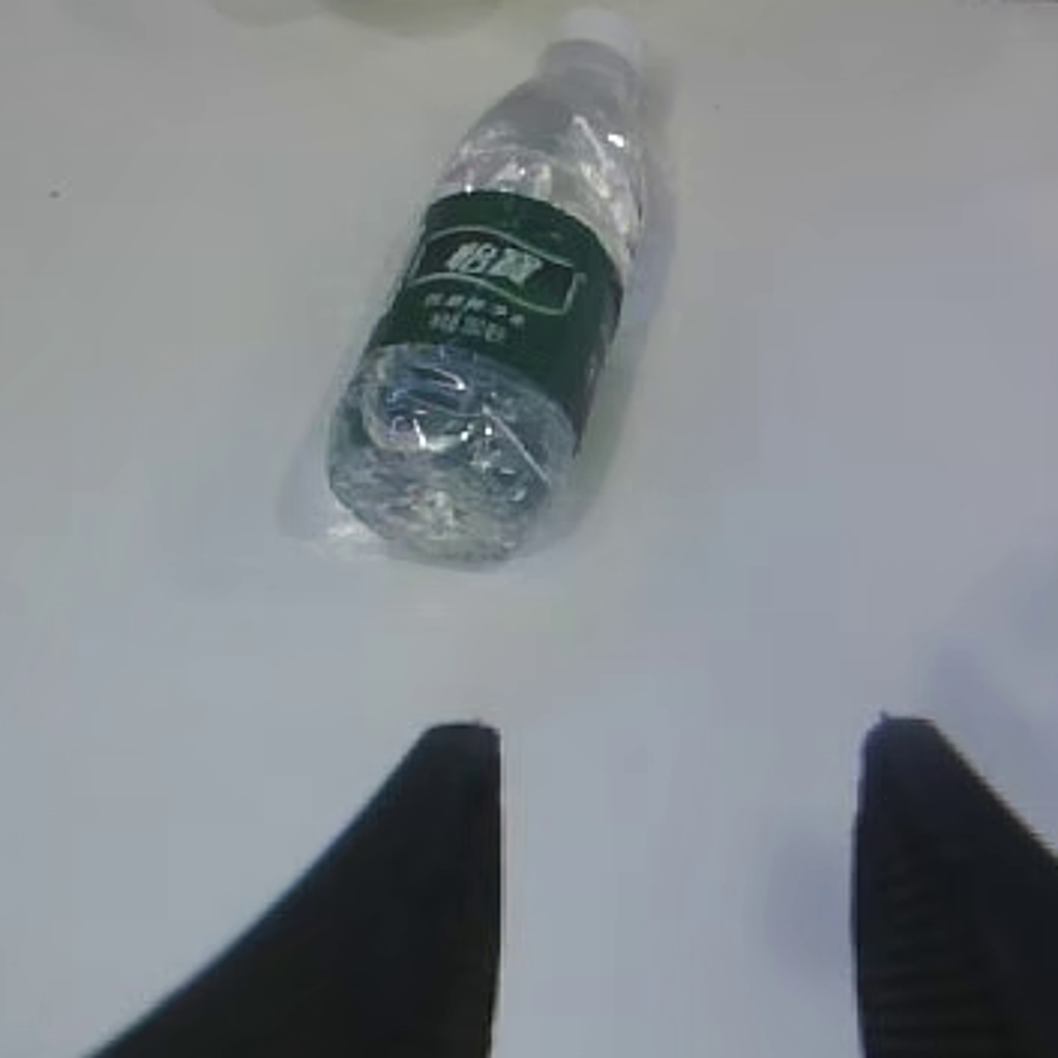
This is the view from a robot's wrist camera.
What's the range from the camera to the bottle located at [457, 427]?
Its depth is about 36.1 centimeters.

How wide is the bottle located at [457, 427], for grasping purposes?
Probably around 5.6 centimeters.

